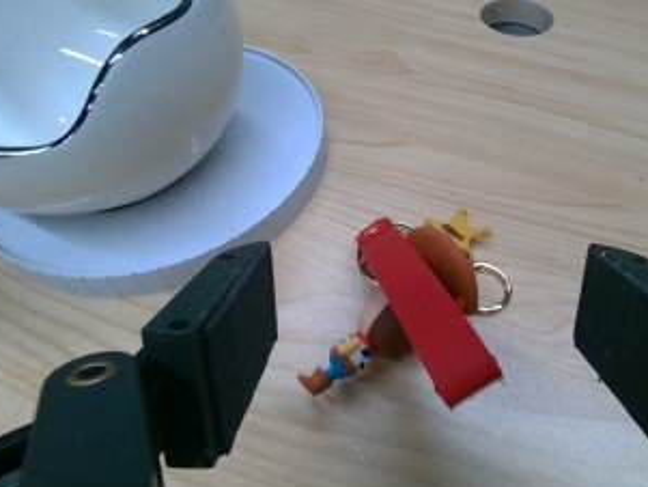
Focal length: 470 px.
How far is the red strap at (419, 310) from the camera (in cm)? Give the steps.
Physical size ≈ 1.5 cm
Edge pixels: (401, 322), (447, 293)
Size in pixels = sqrt((447 - 401)^2 + (322 - 293)^2) = 54 px
Depth = focal length * physical size / size in pixels = 470 * 1.5 / 54 = 13.1 cm
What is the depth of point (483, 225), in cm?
21.5
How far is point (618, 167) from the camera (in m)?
0.237
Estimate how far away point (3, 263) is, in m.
0.203
